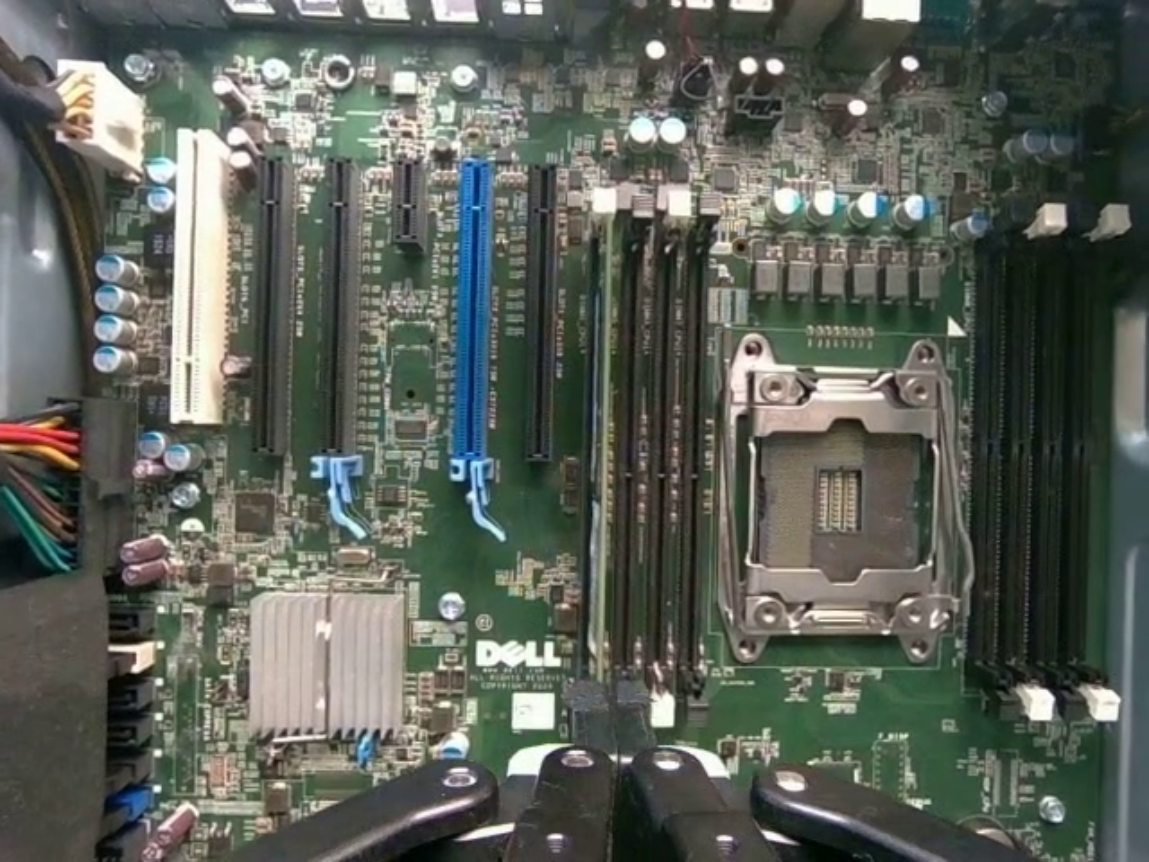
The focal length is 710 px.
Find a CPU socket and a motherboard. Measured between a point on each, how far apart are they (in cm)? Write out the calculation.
CPU socket: at (839, 510), depth: about 22.5 cm
Motherboard: at (632, 354), depth: about 22.3 cm
Difference in the image plane: about 8.3 cm
Depth difference = 22.5 - 22.3 = 0.2 cm
Distance = sqrt(difference in the image plane^2 + depth difference^2) = sqrt(8.3^2 + 0.2^2) = 8.3 cm
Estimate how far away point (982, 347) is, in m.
0.23
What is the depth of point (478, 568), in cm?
22.2
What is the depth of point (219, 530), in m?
0.22
